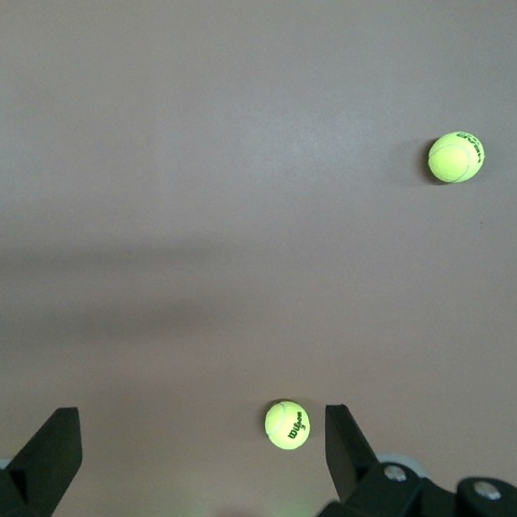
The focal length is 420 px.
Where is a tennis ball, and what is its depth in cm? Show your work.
Pixel: (457, 155)
Opposite edges: (456, 131), (456, 182)
Size in pixels = 182 - 131 = 51 px
Real size ≈ 6.6 cm
Distance from the camera = focal length · real size / size in pixels = 420 · 6.6 / 51 = 54.4 cm
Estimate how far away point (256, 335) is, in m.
0.648
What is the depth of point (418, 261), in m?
0.621
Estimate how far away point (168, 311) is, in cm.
64.4
